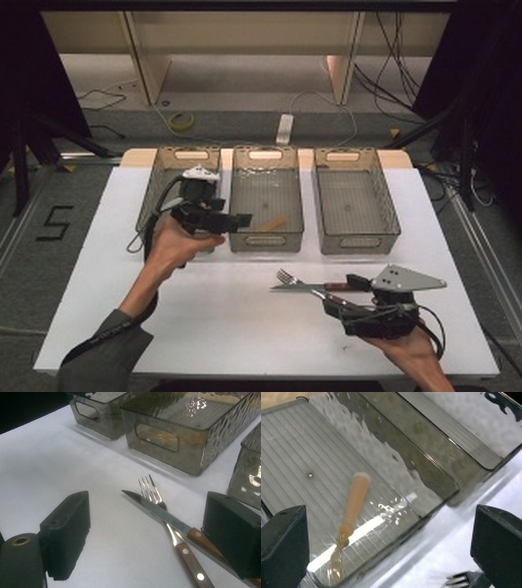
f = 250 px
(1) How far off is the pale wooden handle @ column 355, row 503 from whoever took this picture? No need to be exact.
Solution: 27 cm.
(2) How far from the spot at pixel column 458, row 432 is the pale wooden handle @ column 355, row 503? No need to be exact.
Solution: 23 cm.
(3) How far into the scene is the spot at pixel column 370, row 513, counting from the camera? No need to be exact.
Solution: 27 cm.
